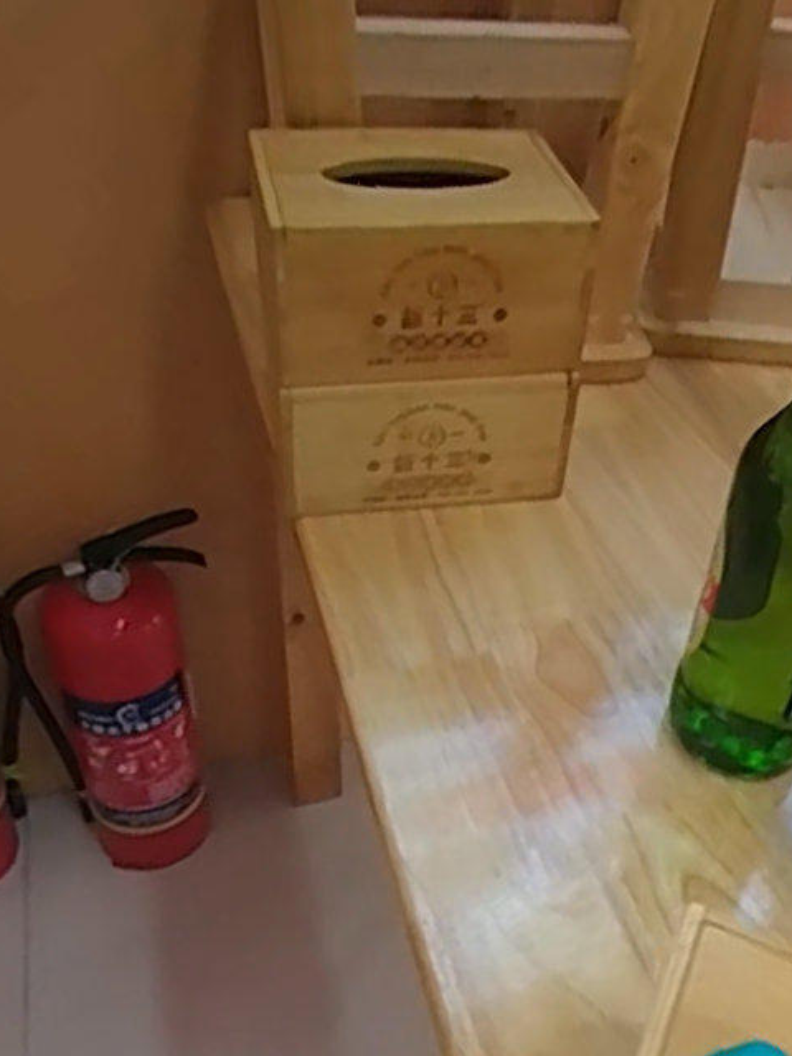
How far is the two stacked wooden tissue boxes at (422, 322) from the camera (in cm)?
60.3
